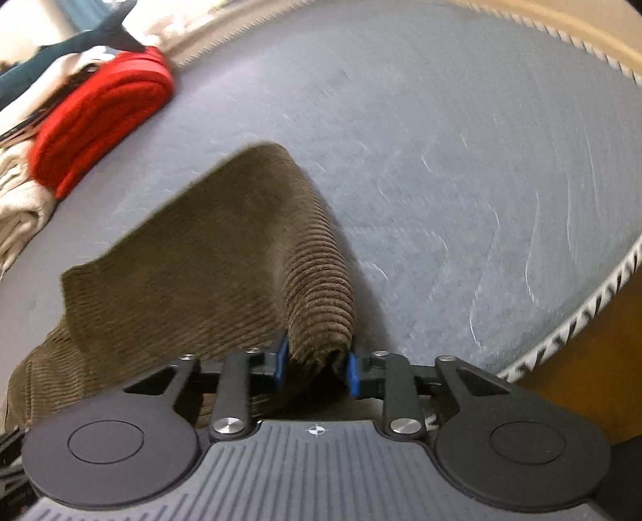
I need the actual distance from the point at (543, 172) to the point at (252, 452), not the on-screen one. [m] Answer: 0.308 m.
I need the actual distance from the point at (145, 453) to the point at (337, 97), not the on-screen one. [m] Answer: 0.478 m.
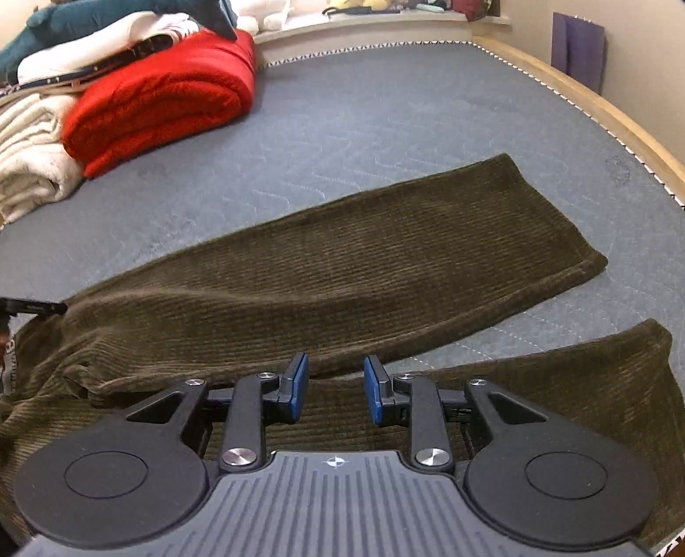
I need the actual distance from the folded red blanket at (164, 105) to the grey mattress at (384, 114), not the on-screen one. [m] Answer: 0.587 m.
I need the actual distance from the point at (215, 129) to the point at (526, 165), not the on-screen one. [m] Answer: 0.760 m.
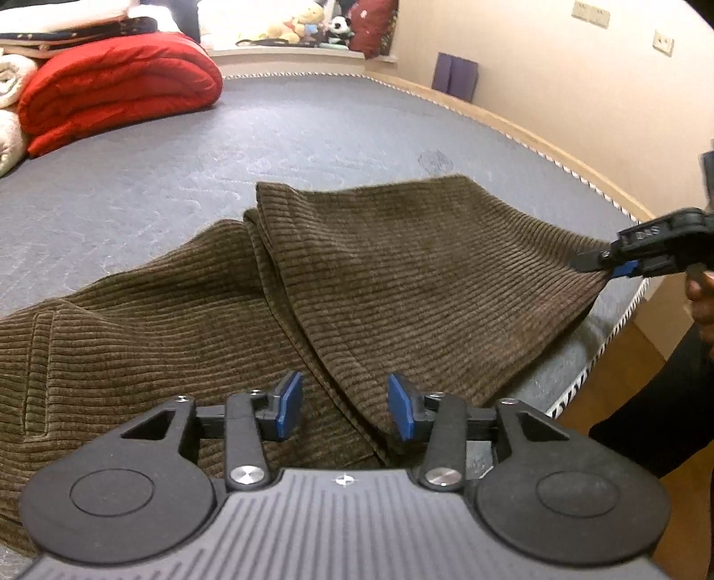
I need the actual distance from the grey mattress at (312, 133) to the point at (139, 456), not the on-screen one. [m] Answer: 0.770 m.
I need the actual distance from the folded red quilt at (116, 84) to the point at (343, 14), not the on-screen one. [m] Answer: 1.395 m.
